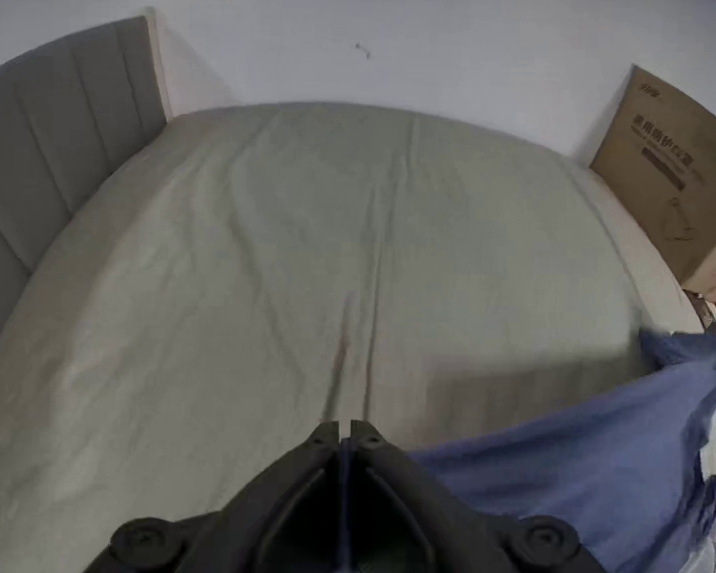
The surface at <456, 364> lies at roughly 26 cm from the camera.
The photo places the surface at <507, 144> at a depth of 69 cm.
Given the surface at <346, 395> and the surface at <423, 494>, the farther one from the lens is the surface at <346, 395>.
